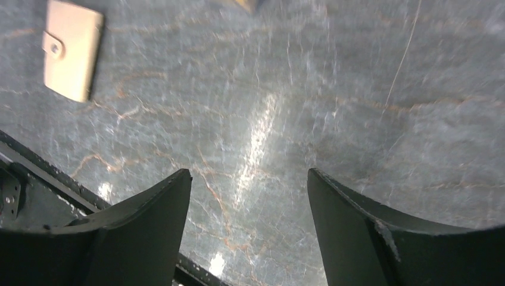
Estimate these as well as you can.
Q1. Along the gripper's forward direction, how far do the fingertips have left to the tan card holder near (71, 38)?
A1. Approx. 0.200 m.

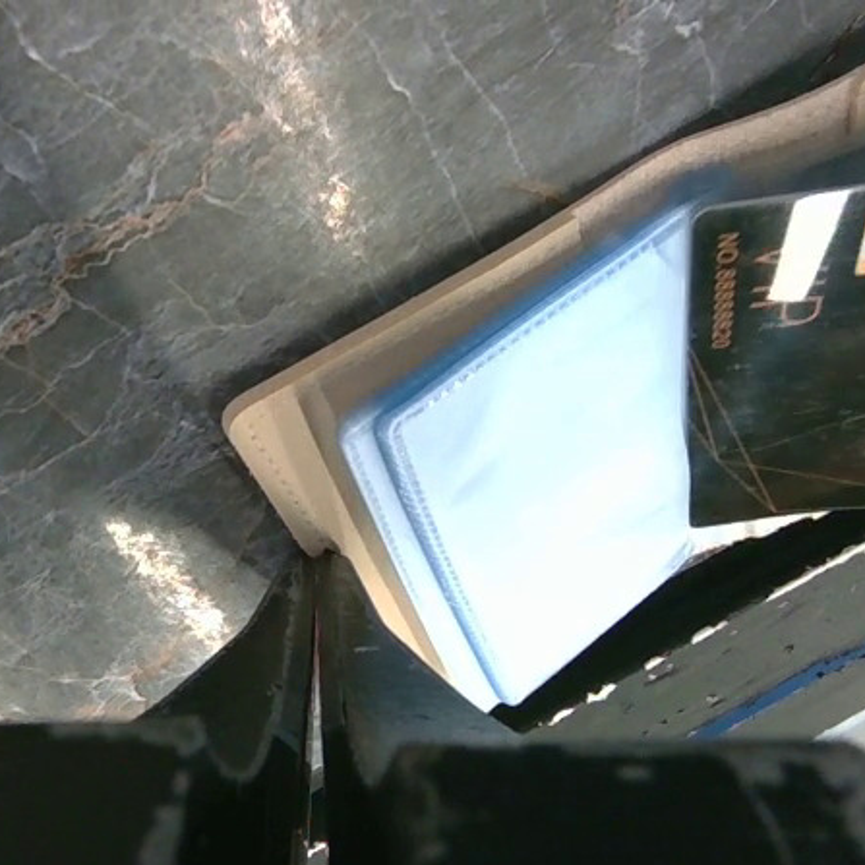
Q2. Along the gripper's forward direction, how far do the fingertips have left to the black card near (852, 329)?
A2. Approx. 0.019 m.

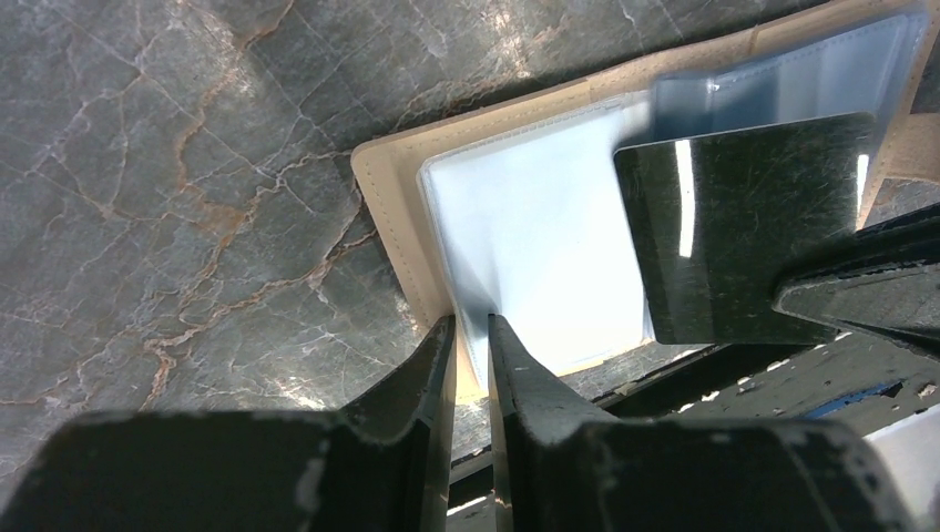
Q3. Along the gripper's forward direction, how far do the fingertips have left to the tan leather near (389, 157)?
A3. Approx. 0.012 m.

